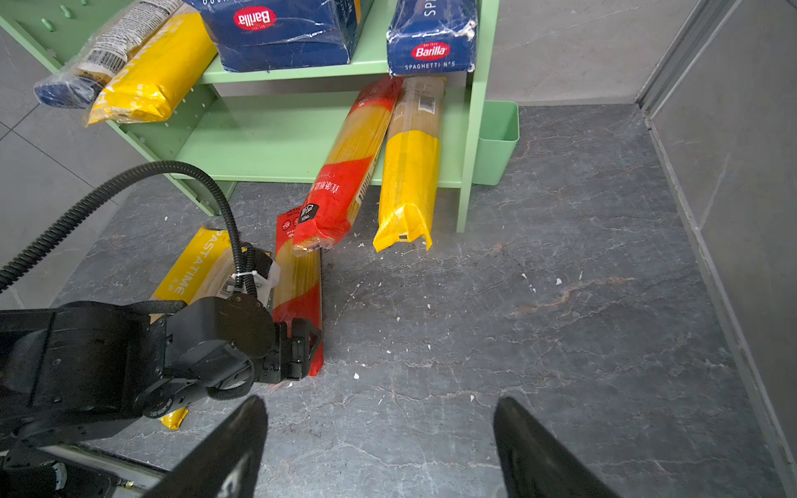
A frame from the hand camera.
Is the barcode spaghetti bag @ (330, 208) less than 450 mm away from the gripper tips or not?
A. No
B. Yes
B
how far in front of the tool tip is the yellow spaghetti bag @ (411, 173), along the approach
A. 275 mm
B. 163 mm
A
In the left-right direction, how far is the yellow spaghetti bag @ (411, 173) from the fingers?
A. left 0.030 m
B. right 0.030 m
B
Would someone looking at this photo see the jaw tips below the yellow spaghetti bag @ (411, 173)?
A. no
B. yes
B
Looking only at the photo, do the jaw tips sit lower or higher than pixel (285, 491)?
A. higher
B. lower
A
